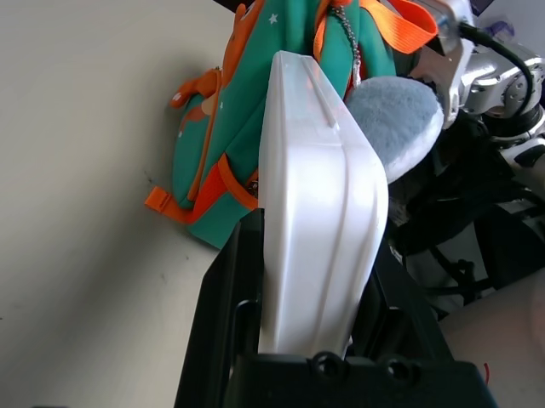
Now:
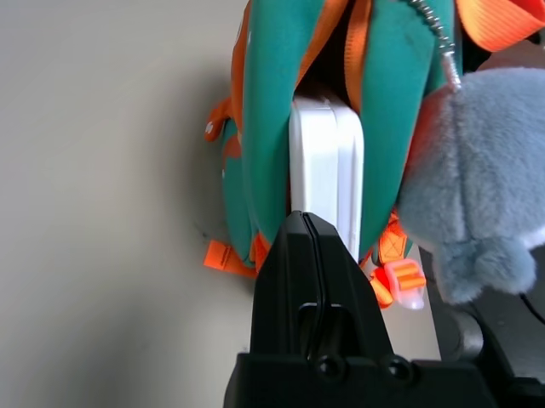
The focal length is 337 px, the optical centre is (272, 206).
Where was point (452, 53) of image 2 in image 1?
[358, 62]
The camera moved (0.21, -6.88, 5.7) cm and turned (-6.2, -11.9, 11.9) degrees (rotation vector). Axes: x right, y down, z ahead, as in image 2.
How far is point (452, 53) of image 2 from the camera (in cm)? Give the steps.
In image 1: (358, 62)
Lens distortion: small
With the camera's turn undone = (358, 62) rotated by (6.2, 11.9, -11.9) degrees = (404, -21)
Shift in y = -21 − 53 = -74 px
Pixels from centre = -21 − 206 = -227 px
Depth = (focal length × move down − pixels from centre × move ahead) ÷ shift = (337 × (-6.88) − (-227) × 5.7) ÷ (-74) = (-2318.56 − (-1293.9)) ÷ (-74) = -1024.66 ÷ (-74) = 13.8 cm
